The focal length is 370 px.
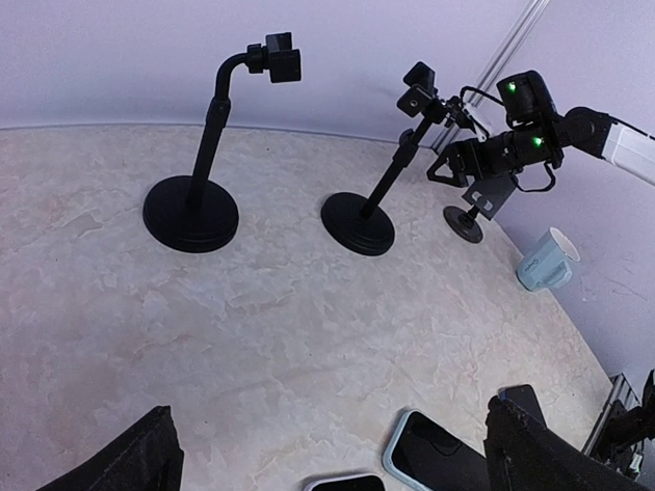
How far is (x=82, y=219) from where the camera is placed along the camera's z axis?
0.331 metres

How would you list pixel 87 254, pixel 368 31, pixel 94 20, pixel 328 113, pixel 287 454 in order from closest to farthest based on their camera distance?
pixel 287 454 < pixel 87 254 < pixel 94 20 < pixel 368 31 < pixel 328 113

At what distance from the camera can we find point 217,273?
0.368m

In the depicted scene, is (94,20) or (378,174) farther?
(378,174)

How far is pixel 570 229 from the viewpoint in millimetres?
692

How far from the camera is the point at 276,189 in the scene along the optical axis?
19.84 inches

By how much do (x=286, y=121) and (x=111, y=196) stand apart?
1.225 ft

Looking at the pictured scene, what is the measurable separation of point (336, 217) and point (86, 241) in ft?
1.025

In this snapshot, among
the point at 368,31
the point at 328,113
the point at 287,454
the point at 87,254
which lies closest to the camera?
the point at 287,454

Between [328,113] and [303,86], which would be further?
[328,113]

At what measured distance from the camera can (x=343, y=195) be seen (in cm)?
53.5

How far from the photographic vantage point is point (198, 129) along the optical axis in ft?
1.715

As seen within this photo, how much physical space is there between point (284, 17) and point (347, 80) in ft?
0.630

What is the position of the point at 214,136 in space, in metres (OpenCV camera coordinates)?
(-0.106, -0.103, 0.326)

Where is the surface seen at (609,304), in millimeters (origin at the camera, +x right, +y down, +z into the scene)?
(610, 128, 624)

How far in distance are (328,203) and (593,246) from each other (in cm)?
59.5

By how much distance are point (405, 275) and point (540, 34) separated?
27.19 inches

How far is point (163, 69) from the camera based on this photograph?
45.6cm

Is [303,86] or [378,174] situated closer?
[303,86]

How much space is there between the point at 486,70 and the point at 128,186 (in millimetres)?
822

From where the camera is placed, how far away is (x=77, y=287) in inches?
11.17

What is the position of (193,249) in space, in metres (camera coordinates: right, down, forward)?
(-0.140, 0.004, 0.370)

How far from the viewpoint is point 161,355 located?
0.930 ft
